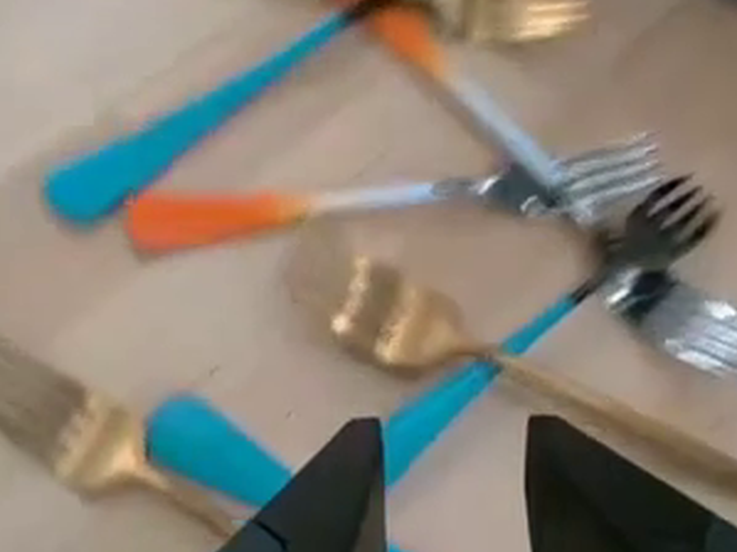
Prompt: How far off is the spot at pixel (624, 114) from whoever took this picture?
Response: around 29.5 centimeters

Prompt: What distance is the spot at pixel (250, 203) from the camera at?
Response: around 25.1 centimeters

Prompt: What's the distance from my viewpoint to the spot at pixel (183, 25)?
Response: around 26.8 centimeters

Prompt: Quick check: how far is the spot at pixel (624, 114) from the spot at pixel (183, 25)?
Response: around 15.7 centimeters

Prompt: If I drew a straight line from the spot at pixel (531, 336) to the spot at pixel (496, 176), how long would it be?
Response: around 5.6 centimeters

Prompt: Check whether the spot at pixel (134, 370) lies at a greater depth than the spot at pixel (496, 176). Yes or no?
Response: no

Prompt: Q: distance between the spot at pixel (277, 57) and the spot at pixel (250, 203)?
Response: around 5.3 centimeters

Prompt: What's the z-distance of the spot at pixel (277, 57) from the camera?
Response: around 26.9 centimeters

